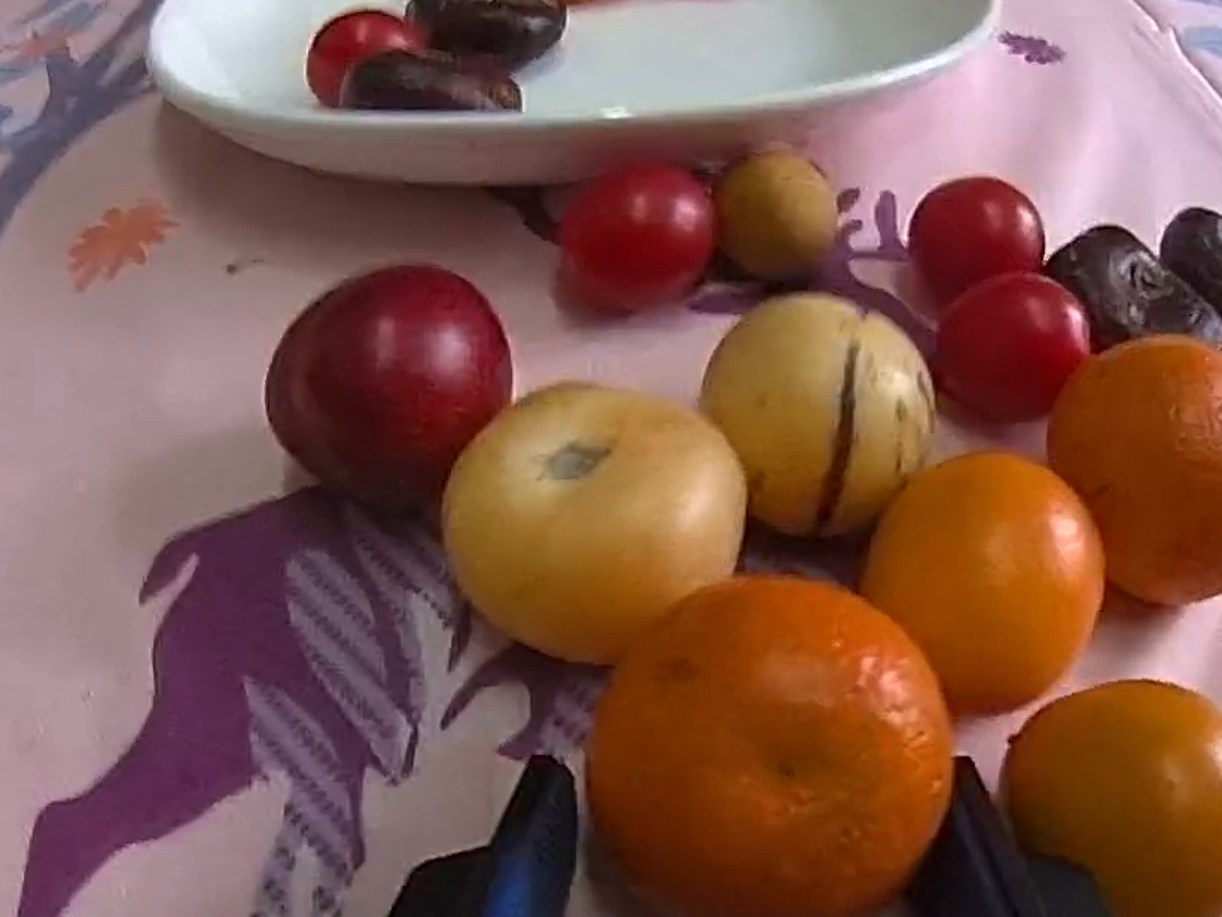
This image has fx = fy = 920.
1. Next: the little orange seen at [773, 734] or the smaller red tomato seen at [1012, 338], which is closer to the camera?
the little orange
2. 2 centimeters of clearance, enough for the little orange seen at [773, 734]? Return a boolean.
false
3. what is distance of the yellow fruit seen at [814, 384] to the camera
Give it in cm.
approximately 13 centimeters
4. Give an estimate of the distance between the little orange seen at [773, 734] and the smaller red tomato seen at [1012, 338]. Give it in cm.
approximately 10 centimeters
